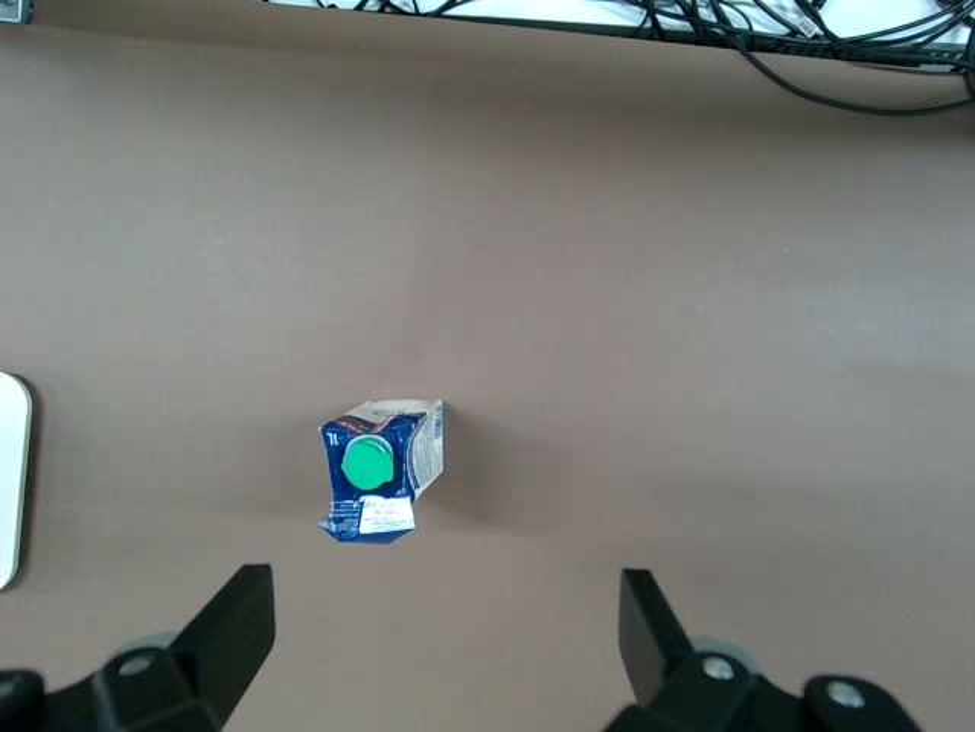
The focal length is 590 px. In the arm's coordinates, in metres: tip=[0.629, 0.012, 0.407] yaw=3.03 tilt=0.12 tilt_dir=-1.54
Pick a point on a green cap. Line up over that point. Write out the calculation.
Green cap: pixel (367, 461)
Spot straight below the gripper: (483, 431)
Error right in the image ≈ -0.069 m
Error up in the image ≈ 0.002 m
Image right, in the arm's axes = (cos(yaw), sin(yaw)) = (cos(3.03), sin(3.03)) = (-0.994, 0.111)
Image up, in the arm's axes = (-sin(yaw), cos(yaw)) = (-0.111, -0.994)
Move = error right · image right + error up · image up = -0.069 · (-0.994, 0.111) + 0.002 · (-0.111, -0.994) = (0.068, -0.010) m
New position = tip + move = (0.629, 0.012) + (0.068, -0.010) = (0.697, 0.002) m
Length of the move = √(0.068² + (-0.010)²) = 0.069 m
Lined up to begin with (within 0.02 m)? 0.069 ≥ 0.02, so no
